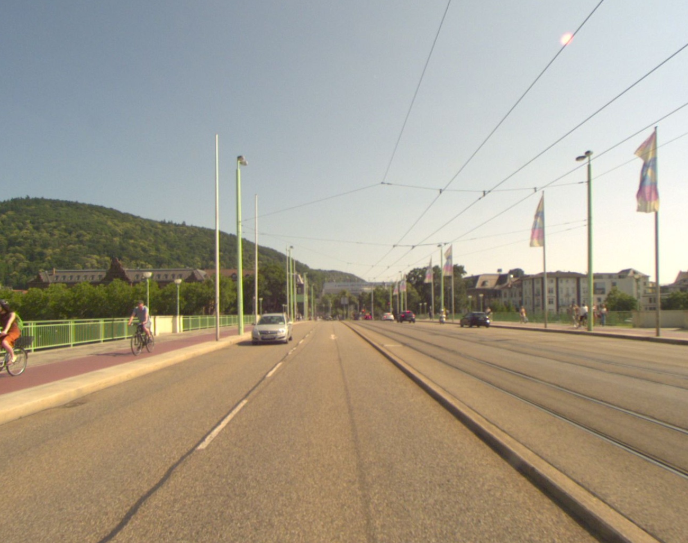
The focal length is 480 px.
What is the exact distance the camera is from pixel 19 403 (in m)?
7.90

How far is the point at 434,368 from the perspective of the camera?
1231 cm

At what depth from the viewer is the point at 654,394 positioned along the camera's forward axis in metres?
8.58

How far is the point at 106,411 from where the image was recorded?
8145mm

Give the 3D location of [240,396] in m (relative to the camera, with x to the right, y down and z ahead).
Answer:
(-2.04, 2.46, 9.19)

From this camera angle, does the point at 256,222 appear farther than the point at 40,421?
Yes

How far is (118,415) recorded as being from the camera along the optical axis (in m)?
7.77

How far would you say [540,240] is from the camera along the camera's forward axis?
3564 cm

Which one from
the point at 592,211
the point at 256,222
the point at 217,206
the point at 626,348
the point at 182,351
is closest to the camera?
the point at 182,351

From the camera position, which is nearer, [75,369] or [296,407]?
[296,407]

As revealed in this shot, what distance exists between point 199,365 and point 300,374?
449 cm

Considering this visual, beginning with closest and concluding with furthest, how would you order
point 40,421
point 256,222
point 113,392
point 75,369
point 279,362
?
point 40,421
point 113,392
point 75,369
point 279,362
point 256,222

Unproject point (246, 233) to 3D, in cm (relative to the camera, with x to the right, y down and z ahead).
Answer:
(-597, -222, 2909)

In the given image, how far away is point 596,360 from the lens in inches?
536

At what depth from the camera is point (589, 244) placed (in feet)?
96.8

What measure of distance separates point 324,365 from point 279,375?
7.70 feet

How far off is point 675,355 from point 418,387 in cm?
1205

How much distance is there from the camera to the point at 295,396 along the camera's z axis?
913 cm

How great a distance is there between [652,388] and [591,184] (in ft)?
77.4

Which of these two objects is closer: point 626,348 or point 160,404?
point 160,404

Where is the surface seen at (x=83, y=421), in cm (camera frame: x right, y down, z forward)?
(-415, 237, 733)

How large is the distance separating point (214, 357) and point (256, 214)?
63.9 ft

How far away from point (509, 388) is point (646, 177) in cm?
1931
